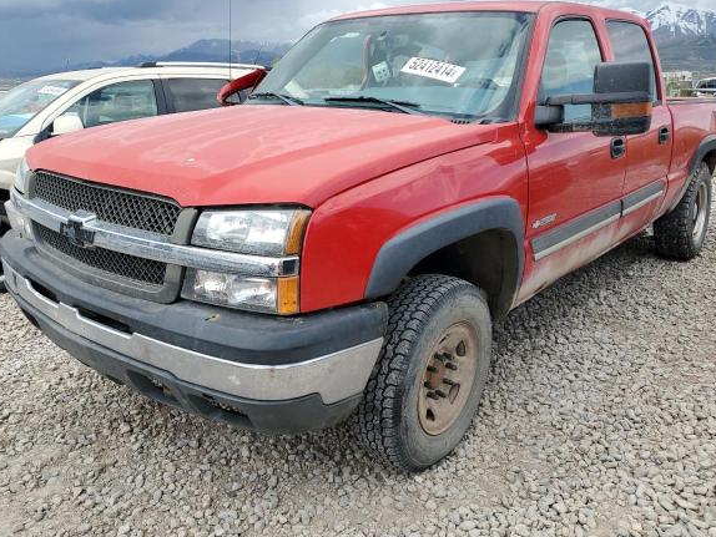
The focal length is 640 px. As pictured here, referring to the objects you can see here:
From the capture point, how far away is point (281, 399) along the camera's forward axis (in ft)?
6.49

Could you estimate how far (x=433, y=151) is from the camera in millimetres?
2346

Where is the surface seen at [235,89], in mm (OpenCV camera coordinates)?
(-756, -1105, 3963)

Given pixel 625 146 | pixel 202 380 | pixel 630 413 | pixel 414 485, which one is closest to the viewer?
pixel 202 380

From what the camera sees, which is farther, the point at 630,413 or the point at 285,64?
the point at 285,64

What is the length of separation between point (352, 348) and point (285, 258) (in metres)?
0.38

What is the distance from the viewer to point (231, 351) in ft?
6.28

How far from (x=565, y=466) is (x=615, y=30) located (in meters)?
2.63

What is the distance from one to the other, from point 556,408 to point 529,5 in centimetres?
197

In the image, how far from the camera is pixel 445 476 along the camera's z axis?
8.55 feet

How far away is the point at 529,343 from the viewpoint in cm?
376

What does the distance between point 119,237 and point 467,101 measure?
1574 mm

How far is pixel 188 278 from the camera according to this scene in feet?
6.73

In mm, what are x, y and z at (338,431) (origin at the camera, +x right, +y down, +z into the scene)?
(-87, 738, 2907)

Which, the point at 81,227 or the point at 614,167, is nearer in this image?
the point at 81,227

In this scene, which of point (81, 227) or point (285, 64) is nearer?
point (81, 227)

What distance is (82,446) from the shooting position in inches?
111

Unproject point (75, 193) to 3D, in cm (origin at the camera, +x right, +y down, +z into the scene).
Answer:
(-107, -28, 244)

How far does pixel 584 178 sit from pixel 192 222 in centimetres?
204

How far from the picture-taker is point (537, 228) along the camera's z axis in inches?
114

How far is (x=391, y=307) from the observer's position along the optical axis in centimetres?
236

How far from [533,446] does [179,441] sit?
1.55m

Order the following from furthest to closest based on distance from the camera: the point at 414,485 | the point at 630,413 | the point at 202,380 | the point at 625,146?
the point at 625,146 → the point at 630,413 → the point at 414,485 → the point at 202,380
